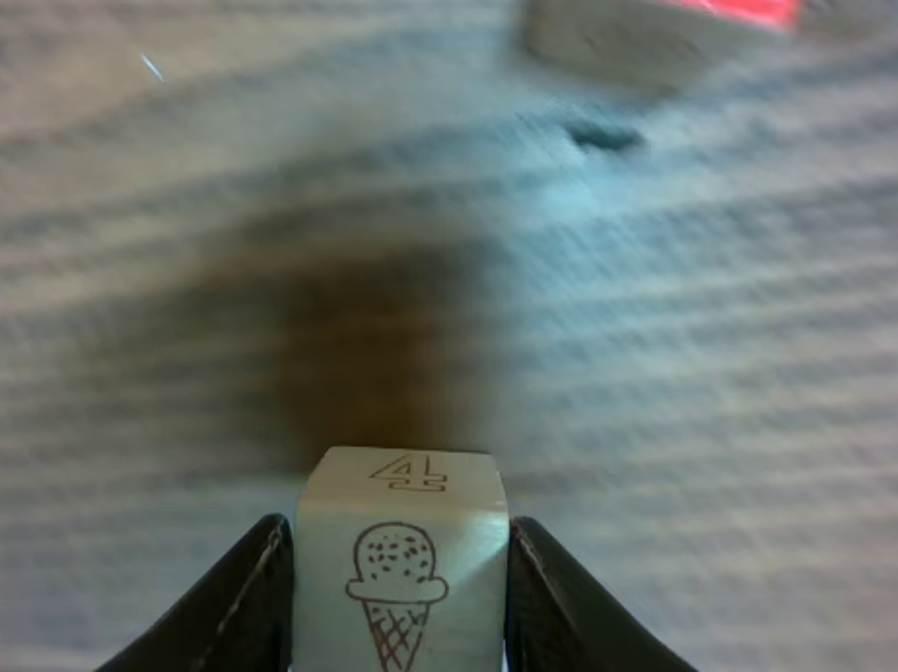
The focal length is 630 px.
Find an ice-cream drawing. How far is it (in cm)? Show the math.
Location: (395, 585)
Opposite edges: (371, 526), (421, 636)
Span in pixels = √((421 − 371)² + (636 − 526)²) = 121 px
True span ≈ 1.7 cm
Distance = focal length × true span / span in pixels = 630 × 1.7 / 121 = 8.9 cm
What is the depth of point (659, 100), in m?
0.111
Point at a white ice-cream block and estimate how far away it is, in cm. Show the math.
Location: (399, 519)
Opposite edges: (297, 558), (507, 563)
Span in pixels = √((507 − 297)² + (563 − 558)²) = 210 px
True span ≈ 2.9 cm
Distance = focal length × true span / span in pixels = 630 × 2.9 / 210 = 8.7 cm
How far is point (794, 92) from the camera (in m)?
0.110
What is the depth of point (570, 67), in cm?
11.2
